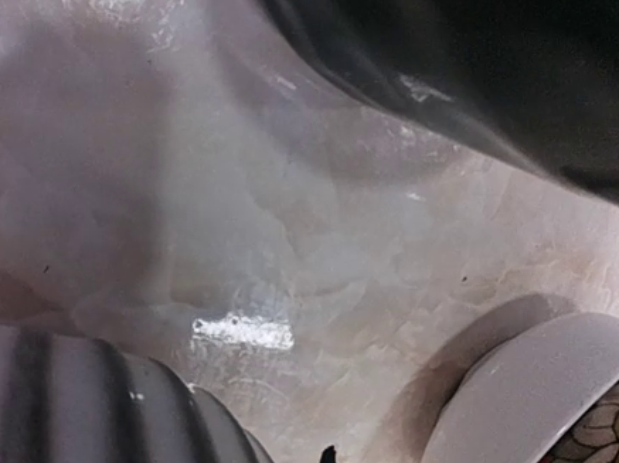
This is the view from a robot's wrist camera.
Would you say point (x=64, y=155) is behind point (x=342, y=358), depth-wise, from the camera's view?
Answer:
nope
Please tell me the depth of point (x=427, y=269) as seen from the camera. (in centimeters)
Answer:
13.7 cm
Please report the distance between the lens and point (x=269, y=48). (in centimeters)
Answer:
10.0 cm
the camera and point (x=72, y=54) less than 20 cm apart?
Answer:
yep
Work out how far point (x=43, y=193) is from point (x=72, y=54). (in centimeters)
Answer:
2.9 cm
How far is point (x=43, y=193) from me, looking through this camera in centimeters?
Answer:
9.1 cm
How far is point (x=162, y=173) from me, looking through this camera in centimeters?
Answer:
10.0 cm
